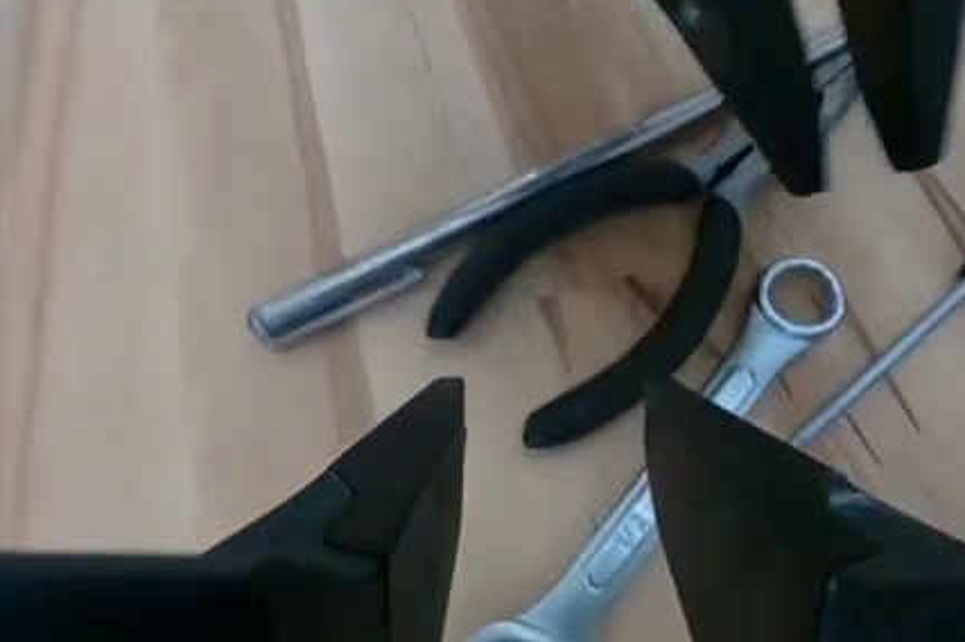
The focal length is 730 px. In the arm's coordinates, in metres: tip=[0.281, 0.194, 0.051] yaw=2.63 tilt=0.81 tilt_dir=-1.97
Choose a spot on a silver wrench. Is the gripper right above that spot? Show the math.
Silver wrench: at (618, 548)
Spot straight below the gripper: (569, 475)
Gap right in the picture ≈ 0.010 m
Gap up in the picture ≈ -0.015 m
Picture right, in the arm's axes = (cos(yaw), sin(yaw)) = (cos(2.63), sin(2.63)) = (-0.872, 0.490)
Picture up, in the arm's axes = (-sin(yaw), cos(yaw)) = (-0.490, -0.872)
Move = gap right · picture right + gap up · picture up = 0.010 · (-0.872, 0.490) + (-0.015) · (-0.490, -0.872) = (-0.001, 0.018) m
Target = tip + move = (0.281, 0.194) + (-0.001, 0.018) = (0.280, 0.212) m
Distance to move = √((-0.001)² + 0.018²) = 0.018 m
Lined up (within 0.02 m)? 0.018 < 0.02, so yes
